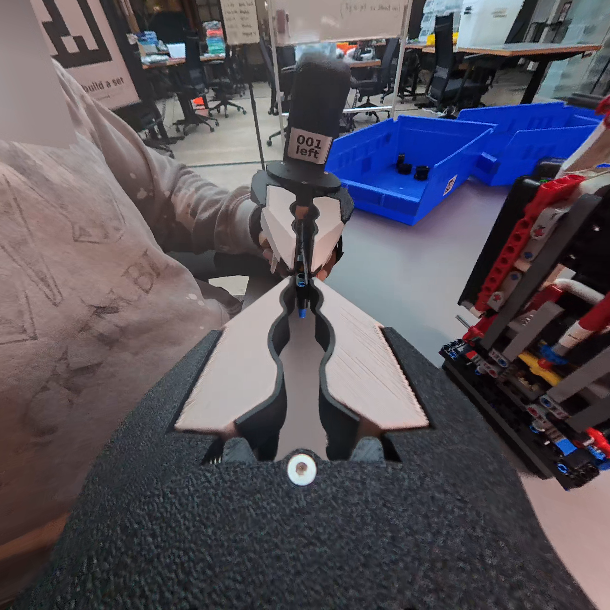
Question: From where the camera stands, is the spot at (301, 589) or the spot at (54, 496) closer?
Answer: The spot at (301, 589)

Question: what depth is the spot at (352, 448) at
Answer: Around 0.072 m

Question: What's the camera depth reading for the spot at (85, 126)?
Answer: Around 0.256 m

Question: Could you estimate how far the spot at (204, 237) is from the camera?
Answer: Around 0.377 m

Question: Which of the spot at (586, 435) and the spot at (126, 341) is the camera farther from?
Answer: The spot at (126, 341)

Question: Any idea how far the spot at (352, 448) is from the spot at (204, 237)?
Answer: Around 0.372 m

